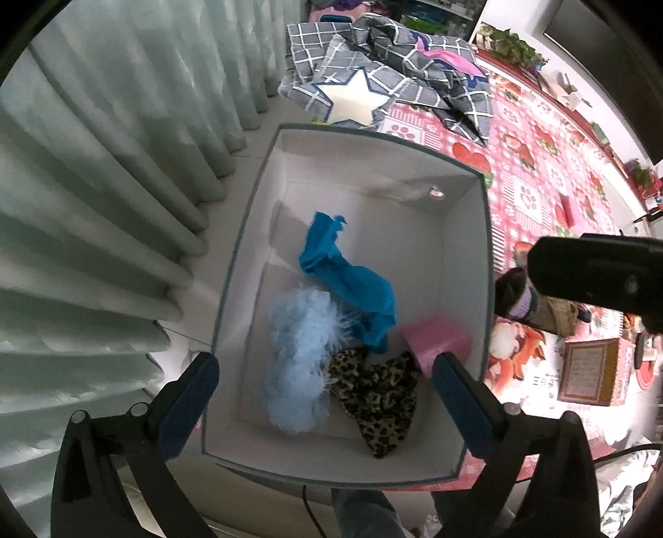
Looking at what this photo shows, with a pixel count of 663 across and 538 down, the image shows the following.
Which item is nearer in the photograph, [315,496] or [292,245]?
[292,245]

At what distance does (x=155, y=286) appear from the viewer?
68.2 cm

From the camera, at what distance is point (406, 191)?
0.269 metres

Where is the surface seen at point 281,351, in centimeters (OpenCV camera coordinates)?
(-4.0, 6.3, 22.1)

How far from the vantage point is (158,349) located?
0.704 metres

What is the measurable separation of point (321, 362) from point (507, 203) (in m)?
0.359

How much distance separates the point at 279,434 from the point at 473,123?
0.509m

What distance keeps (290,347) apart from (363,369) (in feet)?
0.243

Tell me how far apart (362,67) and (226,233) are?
2.398 ft

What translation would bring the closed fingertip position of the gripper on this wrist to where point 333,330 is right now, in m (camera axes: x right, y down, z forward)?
(0.007, 0.007, 0.090)

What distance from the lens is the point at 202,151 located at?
2.239ft

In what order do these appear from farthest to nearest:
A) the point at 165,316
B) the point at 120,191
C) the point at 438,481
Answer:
1. the point at 165,316
2. the point at 120,191
3. the point at 438,481

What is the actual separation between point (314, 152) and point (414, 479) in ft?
1.005

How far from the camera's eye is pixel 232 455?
149 mm

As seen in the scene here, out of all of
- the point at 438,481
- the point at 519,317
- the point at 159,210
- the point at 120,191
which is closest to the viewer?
the point at 438,481

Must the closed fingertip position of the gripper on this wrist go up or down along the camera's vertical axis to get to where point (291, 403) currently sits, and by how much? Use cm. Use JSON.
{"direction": "down", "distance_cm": 6.9}

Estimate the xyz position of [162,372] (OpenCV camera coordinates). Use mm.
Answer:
(-588, 326, 740)

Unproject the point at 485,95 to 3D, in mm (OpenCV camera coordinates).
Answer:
(270, -315, 277)

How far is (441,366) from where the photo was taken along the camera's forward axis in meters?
0.097

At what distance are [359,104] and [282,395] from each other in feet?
1.268

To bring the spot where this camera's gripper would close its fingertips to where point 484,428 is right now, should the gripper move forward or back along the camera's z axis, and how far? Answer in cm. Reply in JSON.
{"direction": "back", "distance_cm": 7.1}

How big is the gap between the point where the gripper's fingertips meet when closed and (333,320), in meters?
0.090

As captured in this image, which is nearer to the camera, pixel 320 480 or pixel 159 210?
pixel 320 480

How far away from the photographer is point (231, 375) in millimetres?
199

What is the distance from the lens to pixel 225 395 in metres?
0.184

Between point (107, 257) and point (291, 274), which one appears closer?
point (291, 274)

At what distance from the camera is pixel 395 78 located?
282 mm
